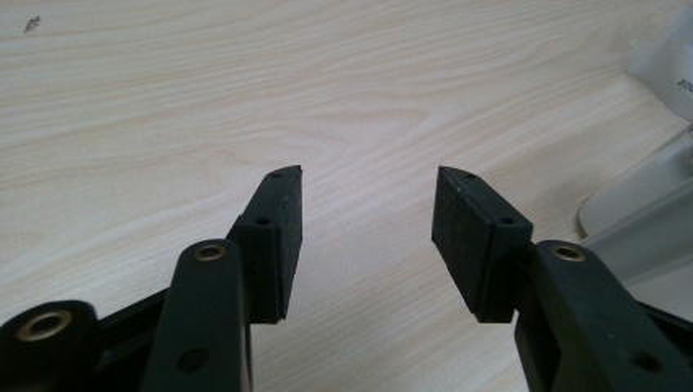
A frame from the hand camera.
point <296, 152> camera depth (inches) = 7.3
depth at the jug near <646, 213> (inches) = 4.8
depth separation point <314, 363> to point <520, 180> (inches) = 2.6
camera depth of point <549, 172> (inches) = 8.2
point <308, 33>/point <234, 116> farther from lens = point <308, 33>
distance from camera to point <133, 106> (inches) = 7.3
